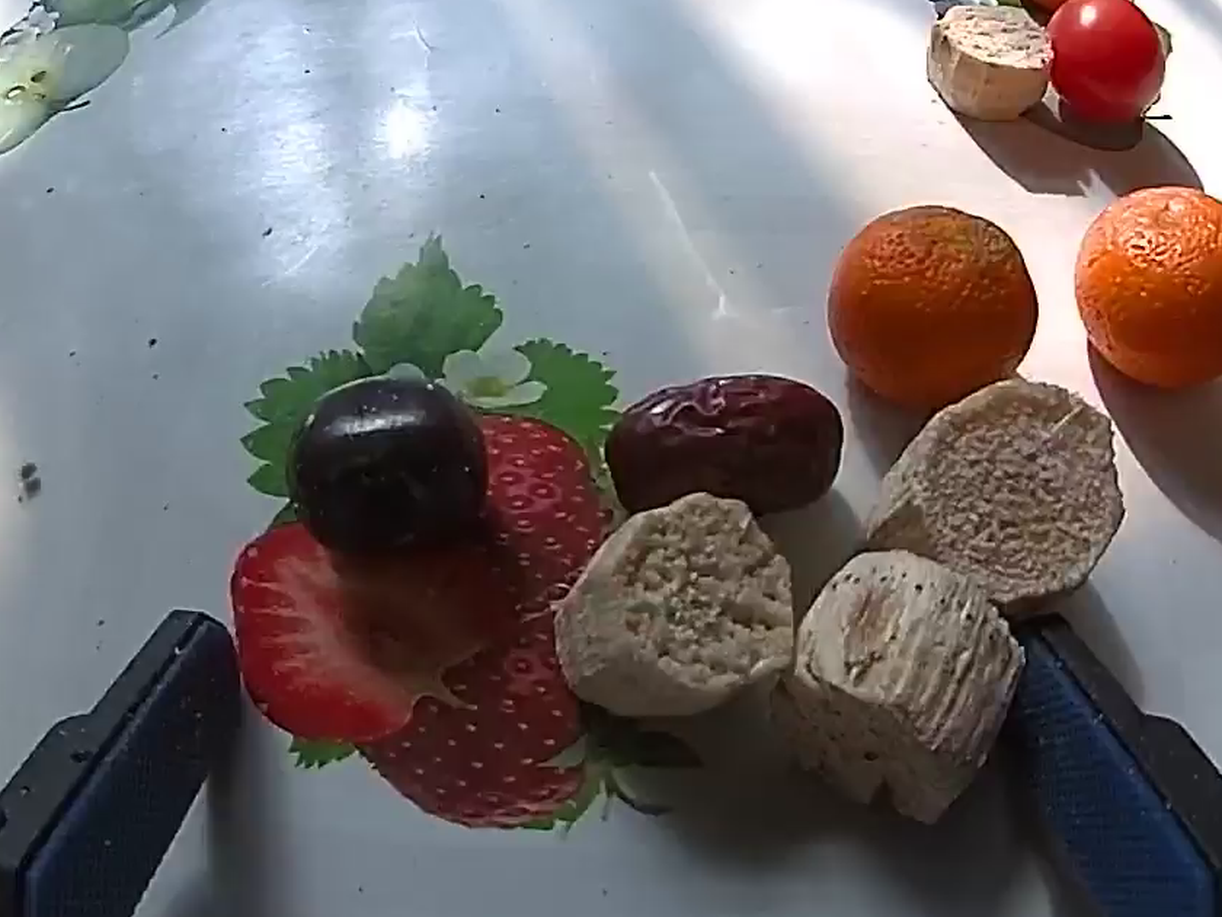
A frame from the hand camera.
To move the dark plum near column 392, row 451 closer to the middle of the picture, which way would it have to go, right or left? right
If you cropped rows off the bottom of the photo one at a time, which of the tomato near column 1103, row 44 or the dark plum would disappear first? the dark plum
Pulled directly away from the camera, would the red date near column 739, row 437 lead the way ahead of the tomato near column 1103, row 44? no
Suppose a depth-based mist overlay is applied to the picture. Which of the tomato near column 1103, row 44 or the dark plum would be hidden less by the mist? the dark plum
If the red date and the tomato near column 1103, row 44 were accidentally swapped, on which side of the tomato near column 1103, row 44 would the red date then be, left or right? right
If the photo is cropped starting at the lower edge, would the tomato near column 1103, row 44 be removed before the dark plum? no
